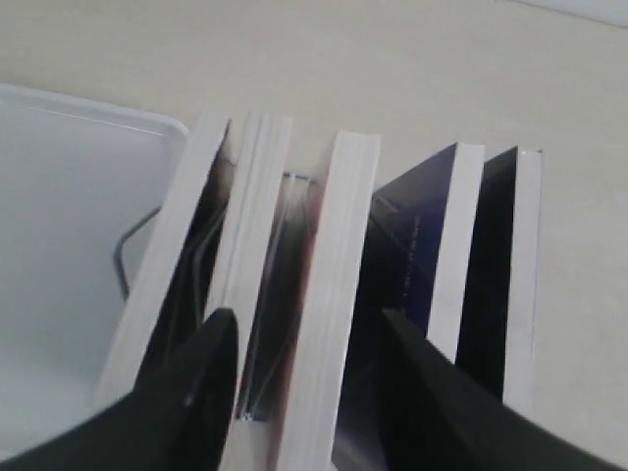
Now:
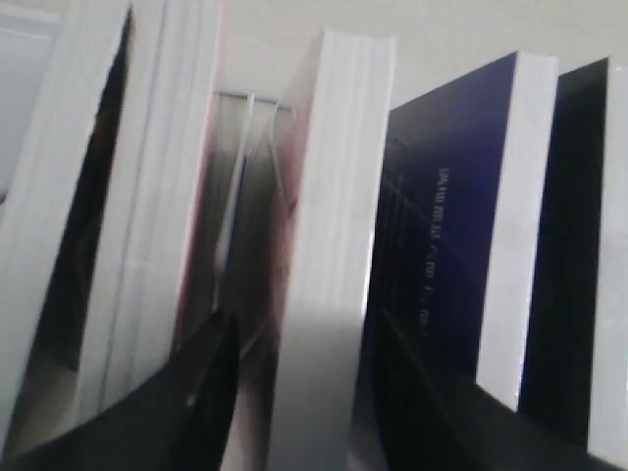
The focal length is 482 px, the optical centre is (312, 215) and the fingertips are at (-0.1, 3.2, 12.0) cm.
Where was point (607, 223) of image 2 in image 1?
[515, 253]
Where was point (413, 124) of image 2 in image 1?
[399, 192]
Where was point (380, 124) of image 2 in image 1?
[367, 191]
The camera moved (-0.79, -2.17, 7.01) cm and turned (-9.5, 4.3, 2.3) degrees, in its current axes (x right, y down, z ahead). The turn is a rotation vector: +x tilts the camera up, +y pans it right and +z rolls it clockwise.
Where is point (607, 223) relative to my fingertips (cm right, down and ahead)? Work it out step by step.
In image 1: (515, 253)
Lens distortion: small
Corrected for the turn = (515, 253) rotated by (9.5, -4.3, -2.3) degrees = (474, 166)
Shift in x = 474 - 607 = -133 px
Pixels from centre = 474 - 312 = 162 px
Depth = (focal length * move right - pixels from centre * move ahead) / shift = (482 * (-0.79) - 162 * 7.01) / (-133) = (-380.78 - 1135.62) / (-133) = -1516.4 / (-133) = 11.4 cm
Right of the camera = (x - centre x) * depth / focal length = (607 - 312) * 11.4 / 482 = 7.0 cm
Down from the camera = (y - centre y) * depth / focal length = (223 - 215) * 11.4 / 482 = 0.2 cm
From the fingertips = (right, down, depth) - fingertips = (7.0, 0.2, 11.4) - (-0.1, 3.2, 12.0) = (7.1, -3.0, -0.6) cm
Would the fingertips close on that exact spot? no
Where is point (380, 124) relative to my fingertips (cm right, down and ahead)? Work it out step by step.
In image 1: (367, 191)
Lens distortion: small
Corrected for the turn = (367, 191) rotated by (9.5, -4.3, -2.3) degrees = (329, 108)
Shift in x = 329 - 380 = -51 px
Pixels from centre = 329 - 312 = 17 px
Depth = (focal length * move right - pixels from centre * move ahead) / shift = (482 * (-0.79) - 17 * 7.01) / (-51) = (-380.78 - 119.17) / (-51) = -499.95 / (-51) = 9.8 cm
Right of the camera = (x - centre x) * depth / focal length = (380 - 312) * 9.8 / 482 = 1.4 cm
Down from the camera = (y - centre y) * depth / focal length = (124 - 215) * 9.8 / 482 = -1.9 cm
From the fingertips = (right, down, depth) - fingertips = (1.4, -1.9, 9.8) - (-0.1, 3.2, 12.0) = (1.5, -5.1, -2.2) cm
Would the fingertips close on that exact spot? no
